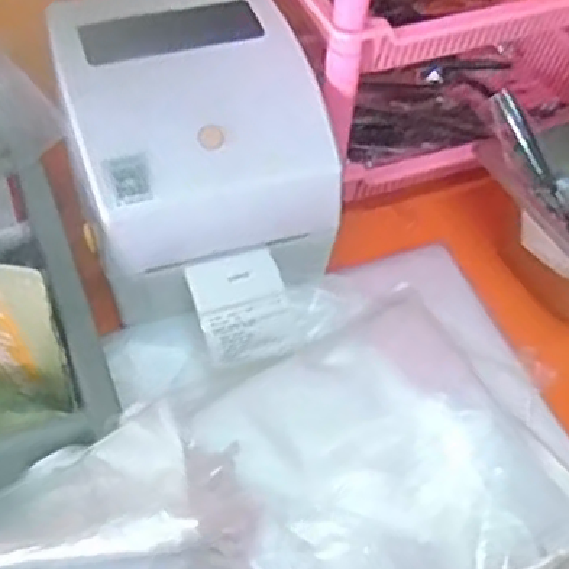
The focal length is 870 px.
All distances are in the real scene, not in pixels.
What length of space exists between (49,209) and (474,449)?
0.344 m

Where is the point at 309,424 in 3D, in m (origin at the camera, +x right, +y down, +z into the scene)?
(0.016, 0.091, 0.568)

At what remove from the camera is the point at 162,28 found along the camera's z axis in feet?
2.129

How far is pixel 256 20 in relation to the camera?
0.650m

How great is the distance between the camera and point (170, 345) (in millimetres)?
641

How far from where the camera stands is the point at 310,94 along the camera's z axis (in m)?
0.608

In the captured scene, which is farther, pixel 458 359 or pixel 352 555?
pixel 458 359

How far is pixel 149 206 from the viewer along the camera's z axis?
22.32 inches

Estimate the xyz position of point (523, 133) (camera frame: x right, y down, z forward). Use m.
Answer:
(0.183, -0.116, 0.680)

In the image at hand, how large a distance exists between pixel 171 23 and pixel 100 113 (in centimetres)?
11.2

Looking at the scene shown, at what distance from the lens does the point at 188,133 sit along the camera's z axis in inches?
23.04

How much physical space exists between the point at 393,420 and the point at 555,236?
183 millimetres

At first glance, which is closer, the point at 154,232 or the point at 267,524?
the point at 267,524

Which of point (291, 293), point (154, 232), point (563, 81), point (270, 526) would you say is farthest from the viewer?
point (563, 81)

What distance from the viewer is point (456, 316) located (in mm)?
663

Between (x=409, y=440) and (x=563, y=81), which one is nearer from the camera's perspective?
(x=409, y=440)

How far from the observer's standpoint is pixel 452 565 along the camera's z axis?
532 mm

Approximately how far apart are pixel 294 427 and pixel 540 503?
0.525 feet

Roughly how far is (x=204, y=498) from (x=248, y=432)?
0.352 ft

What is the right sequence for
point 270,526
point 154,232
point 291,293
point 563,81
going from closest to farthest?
point 270,526, point 154,232, point 291,293, point 563,81

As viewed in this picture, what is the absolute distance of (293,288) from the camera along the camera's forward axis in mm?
650

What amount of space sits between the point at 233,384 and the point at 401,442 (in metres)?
0.120

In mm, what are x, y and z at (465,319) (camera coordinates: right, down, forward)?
(136, 26, 661)
